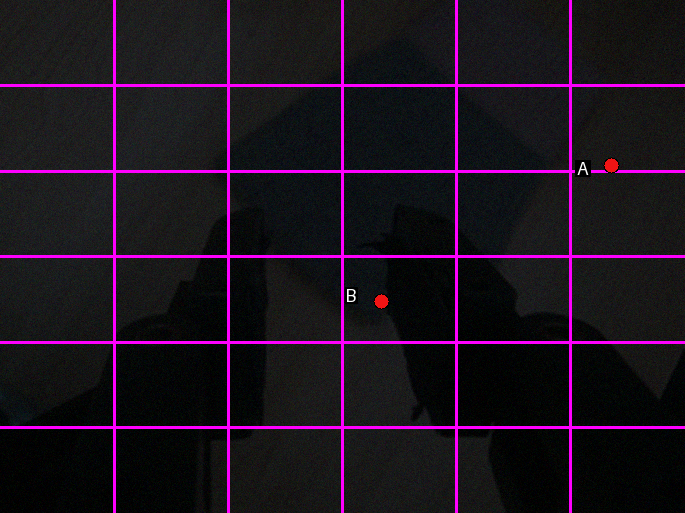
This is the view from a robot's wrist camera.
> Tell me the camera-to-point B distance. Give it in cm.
About 20.9 centimeters.
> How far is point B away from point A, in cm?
Close to 13.2 centimeters.
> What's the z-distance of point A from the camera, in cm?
I'd estimate 25.4 centimeters.
